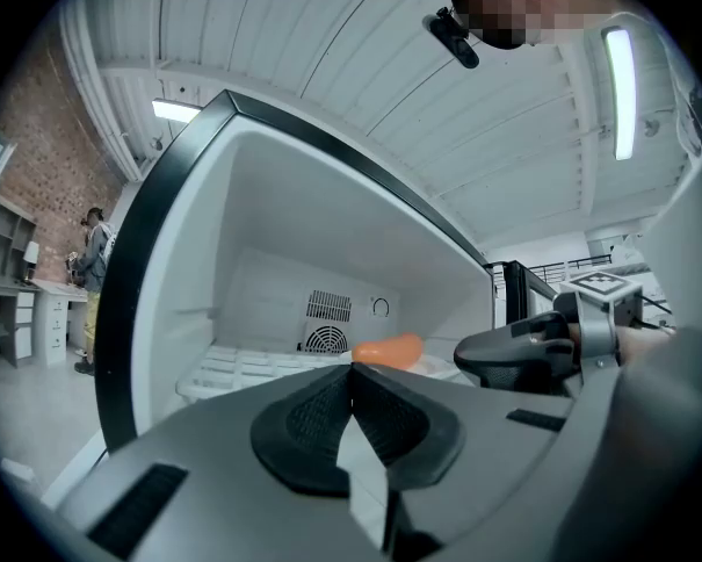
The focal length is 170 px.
Estimate depth: point 484,170. Roughly is fine. around 152 cm
Can you tell how far point 388,235 is from the camera? Roughly is fine. around 18 cm
Is the gap between the camera and point 340,351 smaller than 62 cm? Return a boolean. true
How far back from the lens is point 236,164? Roughly is fine. around 9 cm
Which sits closer to the camera, point 477,164 or point 469,303, in this frame? point 469,303
Please compute the straight-line distance between point 469,303 and point 340,351. Roughly is fine. around 24 cm
Estimate how far from the lens point 484,171 is. Roughly is fine. around 152 cm
